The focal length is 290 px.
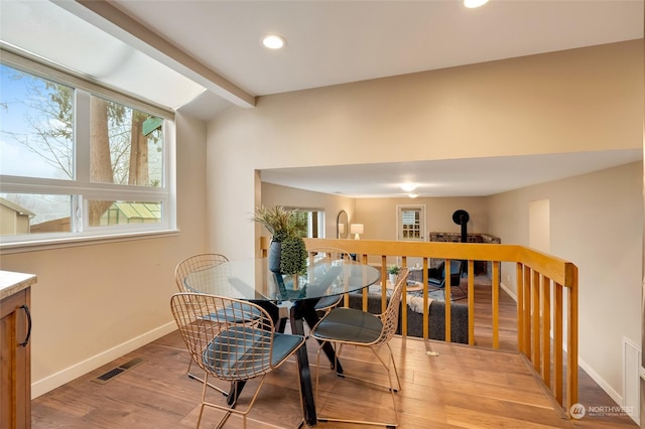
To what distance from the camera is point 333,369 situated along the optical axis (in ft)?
7.22

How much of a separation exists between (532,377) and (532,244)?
138 inches

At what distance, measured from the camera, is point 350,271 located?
2.33 meters

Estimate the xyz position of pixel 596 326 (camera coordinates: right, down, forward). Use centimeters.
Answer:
(297, 122, 310)

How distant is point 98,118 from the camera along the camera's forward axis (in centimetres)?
247

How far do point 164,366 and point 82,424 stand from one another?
64cm

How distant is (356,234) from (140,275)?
19.7ft

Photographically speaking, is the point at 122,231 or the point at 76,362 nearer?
the point at 76,362

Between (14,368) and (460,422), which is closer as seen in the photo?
(14,368)

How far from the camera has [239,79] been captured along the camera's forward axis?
2.61 metres

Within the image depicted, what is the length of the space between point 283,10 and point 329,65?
71 centimetres

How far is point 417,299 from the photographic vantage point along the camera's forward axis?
11.9ft

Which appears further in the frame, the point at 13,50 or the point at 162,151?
the point at 162,151

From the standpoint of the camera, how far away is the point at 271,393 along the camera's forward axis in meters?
1.95

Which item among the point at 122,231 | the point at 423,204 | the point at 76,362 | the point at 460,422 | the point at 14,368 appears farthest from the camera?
the point at 423,204

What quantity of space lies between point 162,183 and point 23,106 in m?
1.21

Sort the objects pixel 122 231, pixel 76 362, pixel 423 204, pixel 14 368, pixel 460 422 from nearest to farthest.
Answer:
1. pixel 14 368
2. pixel 460 422
3. pixel 76 362
4. pixel 122 231
5. pixel 423 204

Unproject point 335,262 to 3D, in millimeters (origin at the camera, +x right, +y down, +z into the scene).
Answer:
(119, 452, 2701)

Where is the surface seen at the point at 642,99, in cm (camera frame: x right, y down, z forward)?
(221, -80, 197)

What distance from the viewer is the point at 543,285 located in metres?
2.03

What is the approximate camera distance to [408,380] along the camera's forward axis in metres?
2.05

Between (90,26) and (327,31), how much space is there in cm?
169

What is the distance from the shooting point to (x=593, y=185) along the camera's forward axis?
308 cm
